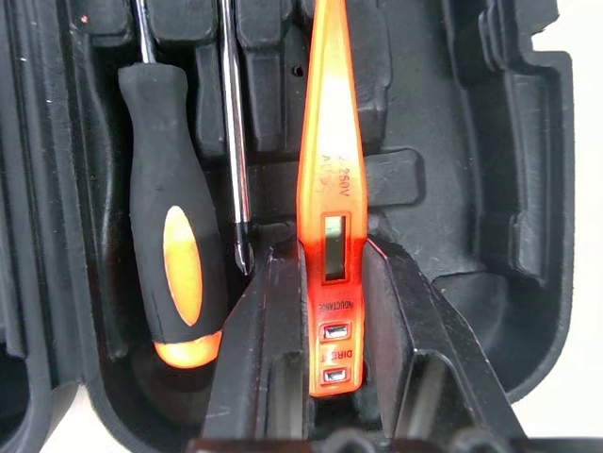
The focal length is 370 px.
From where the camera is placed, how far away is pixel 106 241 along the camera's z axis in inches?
3.74

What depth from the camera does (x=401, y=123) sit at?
12.1 centimetres

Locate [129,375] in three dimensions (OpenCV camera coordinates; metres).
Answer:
(-0.045, 0.038, 0.097)

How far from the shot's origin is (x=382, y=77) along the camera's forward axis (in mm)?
102

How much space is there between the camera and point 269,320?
0.208 ft

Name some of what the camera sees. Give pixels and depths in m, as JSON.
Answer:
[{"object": "screwdriver", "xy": [173, 246], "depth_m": 0.095}]

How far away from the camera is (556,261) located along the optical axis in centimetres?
10.8

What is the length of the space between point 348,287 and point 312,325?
0.01 m

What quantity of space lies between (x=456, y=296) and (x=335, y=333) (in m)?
0.05

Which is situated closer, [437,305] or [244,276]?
[437,305]

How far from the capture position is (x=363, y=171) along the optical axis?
0.09 metres

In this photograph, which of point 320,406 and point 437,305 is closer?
point 437,305

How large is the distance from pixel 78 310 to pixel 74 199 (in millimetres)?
27

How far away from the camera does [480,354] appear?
0.06m

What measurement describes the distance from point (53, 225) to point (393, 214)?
96mm

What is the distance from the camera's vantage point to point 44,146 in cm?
8.8

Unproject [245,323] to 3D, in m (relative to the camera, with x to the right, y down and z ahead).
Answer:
(-0.010, 0.016, 0.064)

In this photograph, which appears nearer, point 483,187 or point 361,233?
point 361,233
